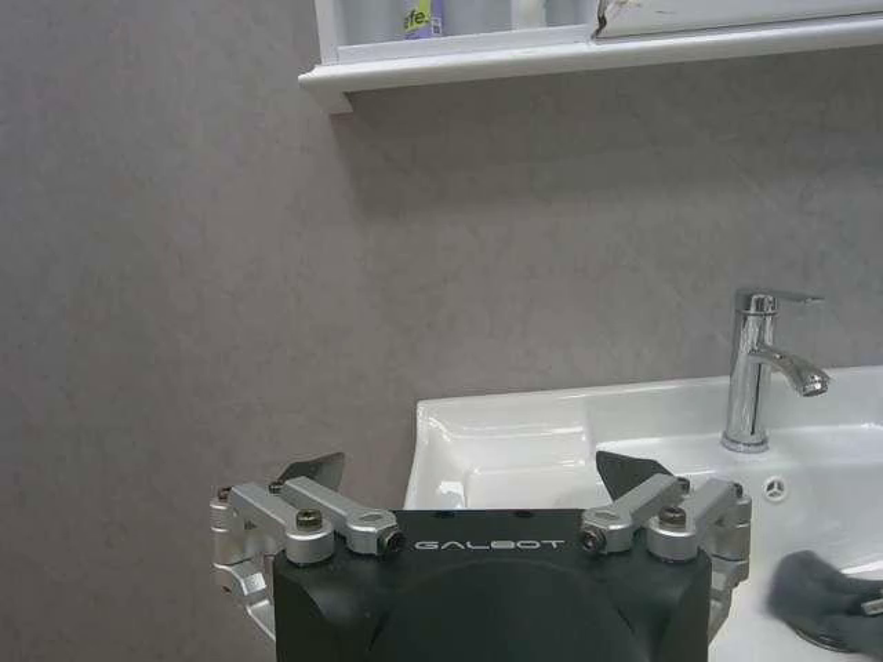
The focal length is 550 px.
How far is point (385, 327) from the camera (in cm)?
69.5
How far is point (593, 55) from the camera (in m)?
0.52
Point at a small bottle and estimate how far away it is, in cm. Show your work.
Pixel: (424, 21)
Opposite edges: (404, 19), (443, 19)
Size in pixels = 443 - 404 = 39 px
Actual size ~ 4.0 cm
Depth = focal length * actual size / size in pixels = 550 * 4.0 / 39 = 56.4 cm
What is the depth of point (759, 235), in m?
0.67
